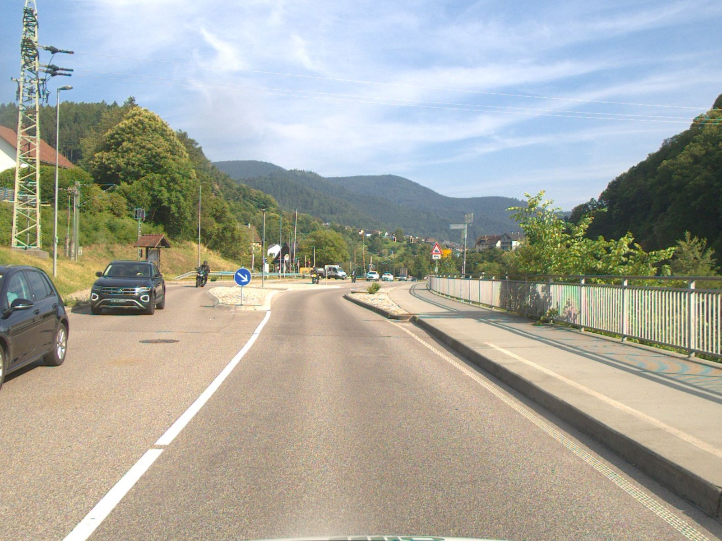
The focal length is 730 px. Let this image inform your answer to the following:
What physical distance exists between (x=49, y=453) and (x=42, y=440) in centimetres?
44

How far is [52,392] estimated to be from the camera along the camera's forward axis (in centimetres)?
850

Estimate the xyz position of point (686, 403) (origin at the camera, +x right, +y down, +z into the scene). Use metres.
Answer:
(3.29, 1.28, 7.44)

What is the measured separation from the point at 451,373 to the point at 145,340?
6875 mm

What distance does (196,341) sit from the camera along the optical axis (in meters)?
14.5

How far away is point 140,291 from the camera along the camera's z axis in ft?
70.8

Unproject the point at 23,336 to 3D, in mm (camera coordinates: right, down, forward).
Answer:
(-4238, 796, 9084)

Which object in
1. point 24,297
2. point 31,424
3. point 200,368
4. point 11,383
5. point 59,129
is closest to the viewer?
point 31,424

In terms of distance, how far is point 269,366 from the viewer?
438 inches

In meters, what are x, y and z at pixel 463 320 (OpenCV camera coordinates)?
(2.77, 1.29, 19.76)

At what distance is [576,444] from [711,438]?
107 cm

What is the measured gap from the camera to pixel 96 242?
74775 millimetres

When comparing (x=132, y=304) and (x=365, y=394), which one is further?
(x=132, y=304)

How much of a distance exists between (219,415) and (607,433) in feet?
12.3

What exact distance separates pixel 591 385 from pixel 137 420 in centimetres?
514

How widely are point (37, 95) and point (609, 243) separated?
30699 mm

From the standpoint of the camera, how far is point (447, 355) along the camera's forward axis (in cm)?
1330

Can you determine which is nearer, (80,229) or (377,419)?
(377,419)

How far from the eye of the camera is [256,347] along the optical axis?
13.7 m

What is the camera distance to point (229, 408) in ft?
25.5

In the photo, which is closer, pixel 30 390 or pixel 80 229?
pixel 30 390

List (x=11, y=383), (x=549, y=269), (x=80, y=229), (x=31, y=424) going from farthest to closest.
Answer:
(x=80, y=229) > (x=549, y=269) > (x=11, y=383) > (x=31, y=424)

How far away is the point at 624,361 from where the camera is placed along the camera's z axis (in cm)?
1073
